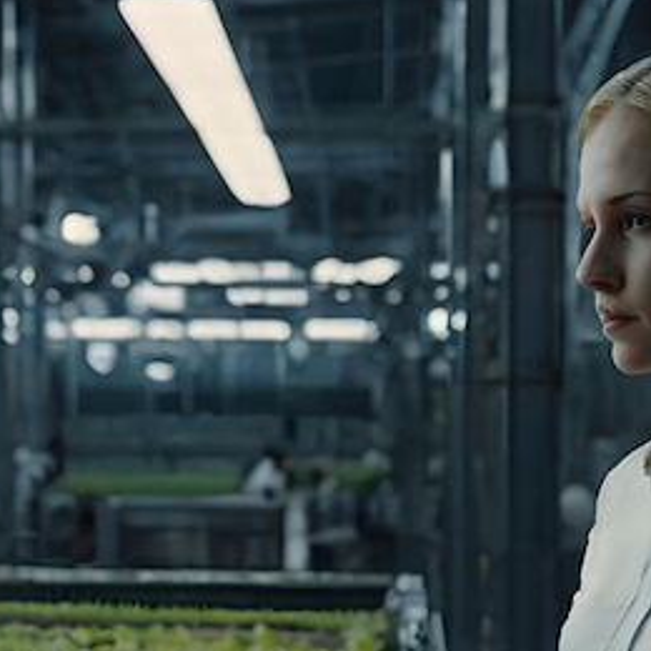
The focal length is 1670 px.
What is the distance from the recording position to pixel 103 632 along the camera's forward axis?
3264mm

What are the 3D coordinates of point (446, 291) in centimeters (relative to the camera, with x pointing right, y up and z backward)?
(52, 14, -738)

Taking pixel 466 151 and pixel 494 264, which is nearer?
pixel 494 264

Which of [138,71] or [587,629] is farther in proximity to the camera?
[138,71]

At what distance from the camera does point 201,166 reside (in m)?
12.3

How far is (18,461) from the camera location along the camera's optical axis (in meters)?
10.2

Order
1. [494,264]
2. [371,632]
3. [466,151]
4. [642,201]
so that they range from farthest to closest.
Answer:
1. [466,151]
2. [494,264]
3. [371,632]
4. [642,201]

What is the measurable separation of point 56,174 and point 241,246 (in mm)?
1457

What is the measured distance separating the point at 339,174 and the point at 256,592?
8831 mm

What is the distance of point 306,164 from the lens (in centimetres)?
1260

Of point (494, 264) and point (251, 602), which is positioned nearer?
point (251, 602)

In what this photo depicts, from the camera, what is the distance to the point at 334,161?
498 inches

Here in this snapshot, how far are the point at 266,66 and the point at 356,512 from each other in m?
3.03

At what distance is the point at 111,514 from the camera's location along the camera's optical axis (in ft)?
30.7

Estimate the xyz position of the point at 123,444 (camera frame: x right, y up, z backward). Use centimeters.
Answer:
(-143, -84, -1177)

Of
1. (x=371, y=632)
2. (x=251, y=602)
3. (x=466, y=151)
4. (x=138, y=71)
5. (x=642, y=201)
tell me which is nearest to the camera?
(x=642, y=201)

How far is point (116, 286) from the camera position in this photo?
11.9 m

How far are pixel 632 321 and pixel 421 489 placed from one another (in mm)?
8886

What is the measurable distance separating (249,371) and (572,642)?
1067 centimetres

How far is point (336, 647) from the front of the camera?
335cm

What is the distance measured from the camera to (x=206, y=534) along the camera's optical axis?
924 cm

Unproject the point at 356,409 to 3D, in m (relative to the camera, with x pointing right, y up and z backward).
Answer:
(0.22, -0.60, -11.99)

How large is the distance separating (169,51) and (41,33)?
396 centimetres
